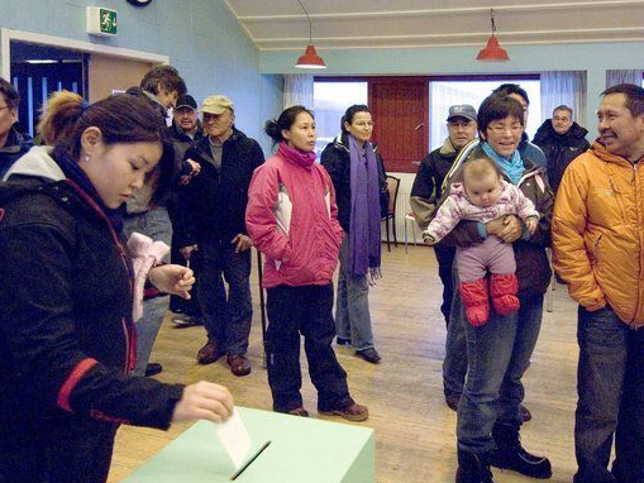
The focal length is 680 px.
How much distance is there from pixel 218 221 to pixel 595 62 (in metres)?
5.19

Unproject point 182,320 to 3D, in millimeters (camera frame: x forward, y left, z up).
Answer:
(5083, 1030, -587)

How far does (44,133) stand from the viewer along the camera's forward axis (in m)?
1.66

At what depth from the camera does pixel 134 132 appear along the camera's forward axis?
1.32 m

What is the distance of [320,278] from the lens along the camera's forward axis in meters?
3.19

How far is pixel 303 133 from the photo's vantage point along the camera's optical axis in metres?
3.19

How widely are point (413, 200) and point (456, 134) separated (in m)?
0.70

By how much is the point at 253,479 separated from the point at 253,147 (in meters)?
3.15

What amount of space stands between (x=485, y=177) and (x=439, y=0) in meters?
5.46

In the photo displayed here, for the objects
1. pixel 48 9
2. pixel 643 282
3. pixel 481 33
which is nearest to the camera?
pixel 643 282

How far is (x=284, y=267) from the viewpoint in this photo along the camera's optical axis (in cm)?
314

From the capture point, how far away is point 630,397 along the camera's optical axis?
7.85 ft

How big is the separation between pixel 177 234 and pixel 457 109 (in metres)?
1.79

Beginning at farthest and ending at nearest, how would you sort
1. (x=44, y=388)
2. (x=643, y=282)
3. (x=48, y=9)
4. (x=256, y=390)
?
(x=48, y=9), (x=256, y=390), (x=643, y=282), (x=44, y=388)

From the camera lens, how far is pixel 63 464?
134 centimetres

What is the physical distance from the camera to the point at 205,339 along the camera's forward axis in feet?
15.5

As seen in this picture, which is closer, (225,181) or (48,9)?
(225,181)

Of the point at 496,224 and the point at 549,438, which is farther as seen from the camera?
the point at 549,438

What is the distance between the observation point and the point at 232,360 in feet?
13.5

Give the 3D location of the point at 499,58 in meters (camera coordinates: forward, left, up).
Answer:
(6.34, -1.66, 1.71)

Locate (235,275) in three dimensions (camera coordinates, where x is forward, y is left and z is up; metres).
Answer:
(4.20, 0.53, -0.21)

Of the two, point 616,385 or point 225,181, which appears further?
point 225,181

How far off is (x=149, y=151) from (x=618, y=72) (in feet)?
24.5
